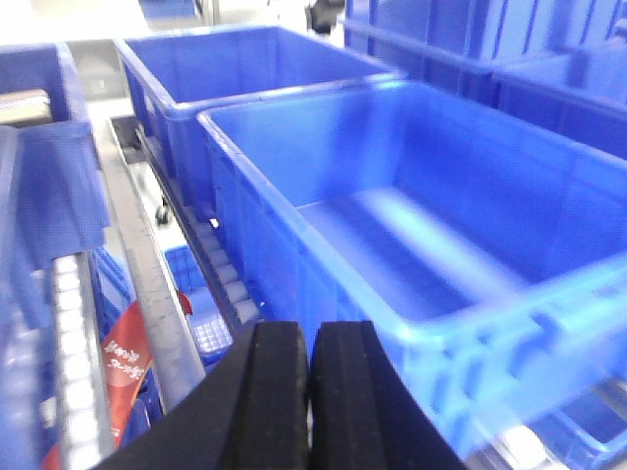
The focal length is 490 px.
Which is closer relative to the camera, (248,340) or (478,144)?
(248,340)

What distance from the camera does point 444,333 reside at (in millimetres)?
268

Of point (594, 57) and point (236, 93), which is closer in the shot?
point (594, 57)

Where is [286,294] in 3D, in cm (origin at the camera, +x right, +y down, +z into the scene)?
(-2.4, 5.3, 43.3)

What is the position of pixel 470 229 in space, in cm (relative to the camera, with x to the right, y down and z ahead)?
(19.7, -0.7, 62.0)

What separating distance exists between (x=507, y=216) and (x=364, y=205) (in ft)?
0.61

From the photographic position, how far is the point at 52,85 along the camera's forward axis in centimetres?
85.3

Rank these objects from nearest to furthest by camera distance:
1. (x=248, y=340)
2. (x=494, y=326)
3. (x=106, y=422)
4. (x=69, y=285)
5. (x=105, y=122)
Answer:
1. (x=248, y=340)
2. (x=494, y=326)
3. (x=106, y=422)
4. (x=69, y=285)
5. (x=105, y=122)

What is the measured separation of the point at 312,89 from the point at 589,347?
1.370 ft

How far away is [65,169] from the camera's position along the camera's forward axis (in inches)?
21.67

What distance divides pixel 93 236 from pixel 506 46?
665mm

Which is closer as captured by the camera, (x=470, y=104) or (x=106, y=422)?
(x=106, y=422)

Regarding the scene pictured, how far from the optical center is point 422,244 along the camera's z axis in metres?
0.60

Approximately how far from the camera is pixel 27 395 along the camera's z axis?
439mm

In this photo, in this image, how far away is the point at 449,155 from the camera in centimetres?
63.5

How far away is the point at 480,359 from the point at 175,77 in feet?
2.82

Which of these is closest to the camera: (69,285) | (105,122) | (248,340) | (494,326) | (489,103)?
(248,340)

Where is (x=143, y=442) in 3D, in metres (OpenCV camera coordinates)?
(-0.024, 0.030, 0.071)

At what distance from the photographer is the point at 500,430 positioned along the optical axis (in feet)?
1.27

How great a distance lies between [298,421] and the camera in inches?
3.26

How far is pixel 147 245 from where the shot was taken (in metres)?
0.60

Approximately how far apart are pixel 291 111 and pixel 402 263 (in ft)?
0.76

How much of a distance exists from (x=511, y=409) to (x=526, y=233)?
0.24 metres
